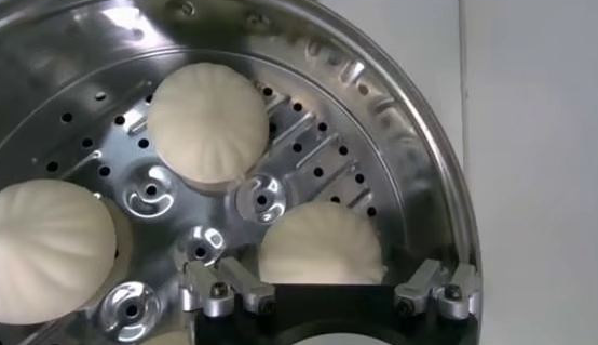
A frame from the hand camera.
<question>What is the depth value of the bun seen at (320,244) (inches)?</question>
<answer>7.7 inches.</answer>
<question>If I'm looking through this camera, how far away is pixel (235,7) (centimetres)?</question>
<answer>21.0 centimetres.</answer>
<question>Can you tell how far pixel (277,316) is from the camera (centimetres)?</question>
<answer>14.2 centimetres.</answer>
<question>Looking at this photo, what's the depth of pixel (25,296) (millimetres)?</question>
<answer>177 millimetres.</answer>
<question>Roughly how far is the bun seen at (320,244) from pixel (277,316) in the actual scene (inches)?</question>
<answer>2.3 inches.</answer>
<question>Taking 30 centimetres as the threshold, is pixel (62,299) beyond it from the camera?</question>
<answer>No.</answer>
